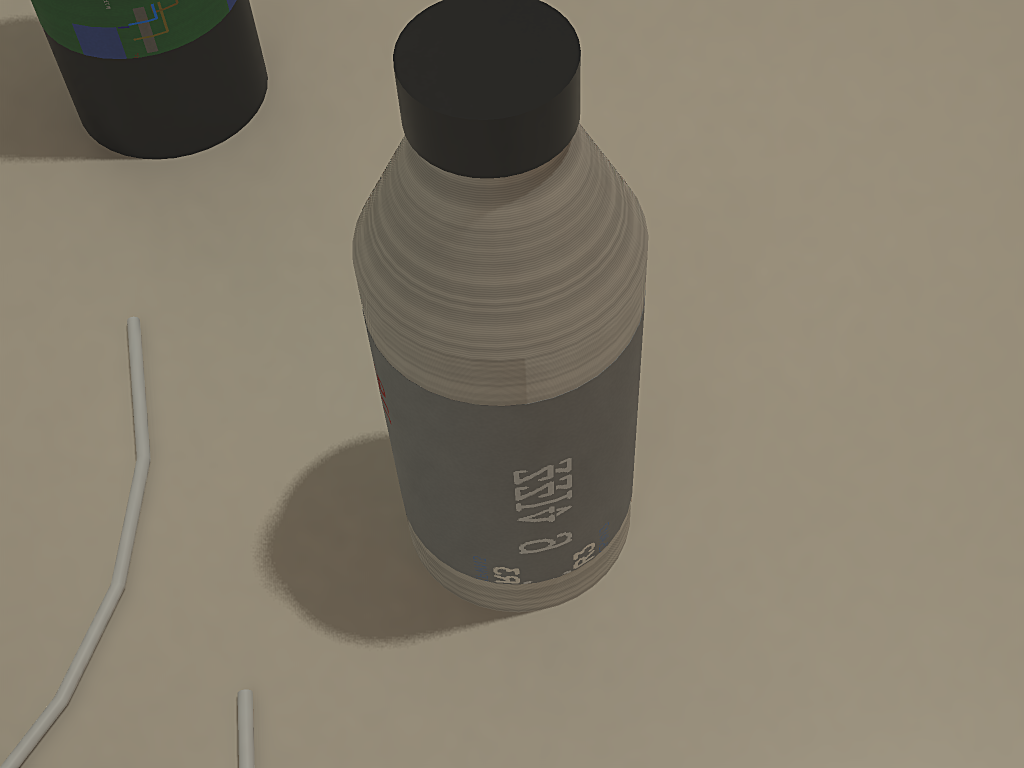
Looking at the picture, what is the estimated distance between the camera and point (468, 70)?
0.706ft

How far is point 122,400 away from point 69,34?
104 mm

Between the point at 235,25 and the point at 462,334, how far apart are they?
7.80 inches

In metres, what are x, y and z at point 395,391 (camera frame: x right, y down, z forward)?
(-0.023, 0.001, 0.265)

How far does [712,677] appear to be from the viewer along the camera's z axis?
0.313 m

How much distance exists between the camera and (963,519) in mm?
333

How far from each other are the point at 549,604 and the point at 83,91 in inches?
8.13

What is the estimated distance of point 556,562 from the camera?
0.306m

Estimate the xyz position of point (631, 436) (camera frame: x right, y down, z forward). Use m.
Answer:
(0.026, 0.011, 0.292)

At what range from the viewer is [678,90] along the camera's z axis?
1.383 ft

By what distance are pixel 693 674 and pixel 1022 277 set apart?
0.495ft

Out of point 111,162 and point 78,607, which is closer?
point 78,607

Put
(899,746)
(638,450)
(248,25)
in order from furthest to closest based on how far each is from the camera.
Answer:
(248,25)
(638,450)
(899,746)

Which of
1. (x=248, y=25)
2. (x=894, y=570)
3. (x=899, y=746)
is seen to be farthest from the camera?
(x=248, y=25)

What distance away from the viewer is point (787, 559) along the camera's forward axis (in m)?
0.329

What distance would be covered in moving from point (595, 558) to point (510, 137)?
13.1cm

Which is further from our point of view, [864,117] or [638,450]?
[864,117]

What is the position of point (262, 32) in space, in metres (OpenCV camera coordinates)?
(-0.081, -0.115, 0.444)

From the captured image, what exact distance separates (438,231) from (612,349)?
4.3cm

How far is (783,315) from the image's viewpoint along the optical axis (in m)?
0.371

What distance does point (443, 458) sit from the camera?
272mm

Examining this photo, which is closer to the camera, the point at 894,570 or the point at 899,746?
the point at 899,746

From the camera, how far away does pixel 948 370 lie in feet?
1.176
